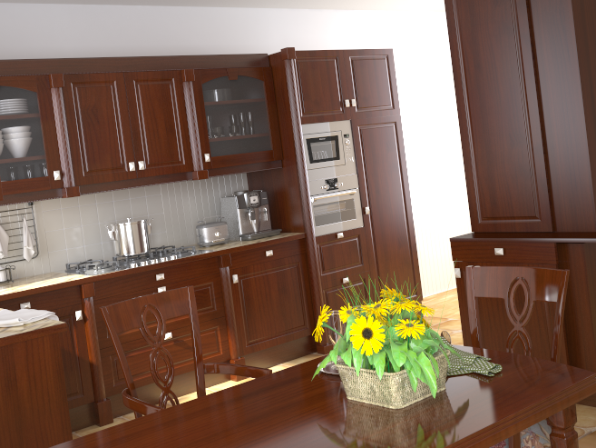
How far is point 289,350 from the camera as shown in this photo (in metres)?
5.30

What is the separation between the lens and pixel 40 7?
4.85 metres

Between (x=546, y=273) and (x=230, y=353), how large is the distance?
308 centimetres

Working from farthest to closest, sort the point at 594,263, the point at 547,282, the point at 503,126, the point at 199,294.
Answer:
1. the point at 199,294
2. the point at 503,126
3. the point at 594,263
4. the point at 547,282

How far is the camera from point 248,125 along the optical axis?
5.24 m

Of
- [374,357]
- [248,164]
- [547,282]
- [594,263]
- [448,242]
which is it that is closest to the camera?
[374,357]

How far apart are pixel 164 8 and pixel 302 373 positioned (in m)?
3.85

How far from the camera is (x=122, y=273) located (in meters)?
4.50

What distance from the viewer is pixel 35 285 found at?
14.1 feet

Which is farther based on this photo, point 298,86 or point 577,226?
point 298,86

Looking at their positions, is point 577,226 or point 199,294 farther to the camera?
point 199,294

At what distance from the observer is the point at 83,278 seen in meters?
4.36

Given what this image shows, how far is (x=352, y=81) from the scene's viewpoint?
18.5ft

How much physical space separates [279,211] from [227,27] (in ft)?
4.53

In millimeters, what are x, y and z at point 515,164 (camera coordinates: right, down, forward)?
(1094, -302, 4019)

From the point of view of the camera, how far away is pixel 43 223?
486 centimetres

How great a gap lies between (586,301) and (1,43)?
11.6 feet

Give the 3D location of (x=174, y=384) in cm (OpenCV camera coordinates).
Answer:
(-73, 94, 478)

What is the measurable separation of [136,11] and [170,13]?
26cm

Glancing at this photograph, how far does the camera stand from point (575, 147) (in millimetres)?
3771

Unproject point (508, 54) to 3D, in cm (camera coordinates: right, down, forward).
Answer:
(105, -84, 395)

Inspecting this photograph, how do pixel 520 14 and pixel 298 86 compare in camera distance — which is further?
pixel 298 86

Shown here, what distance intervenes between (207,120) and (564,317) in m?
2.46
